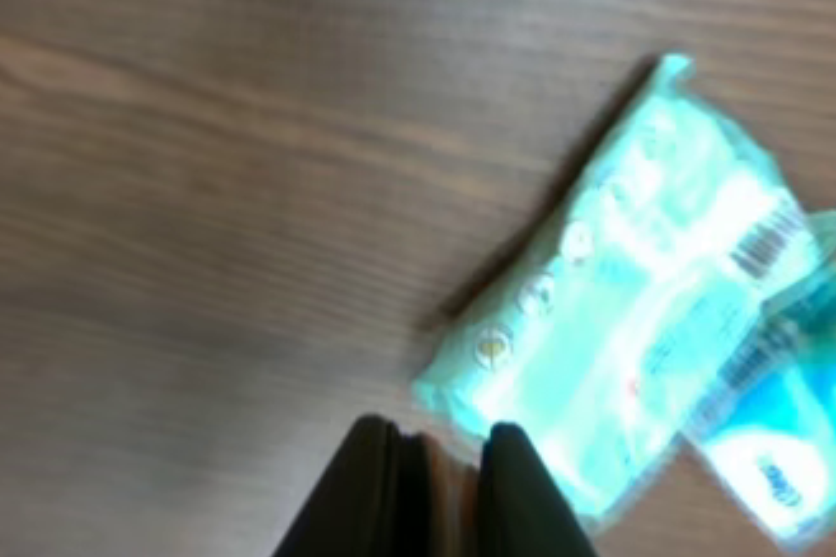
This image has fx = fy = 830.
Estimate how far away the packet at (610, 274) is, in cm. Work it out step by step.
True span ≈ 6.9 cm
Endpoints: (543, 222), (724, 363)
Span in pixels = √((724 − 543)² + (363 − 222)²) = 229 px
Distance = focal length × true span ÷ span in pixels = 830 × 6.9 ÷ 229 = 25.0 cm
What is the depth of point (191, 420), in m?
0.259
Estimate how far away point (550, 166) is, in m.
0.253
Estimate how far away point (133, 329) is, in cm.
25.2
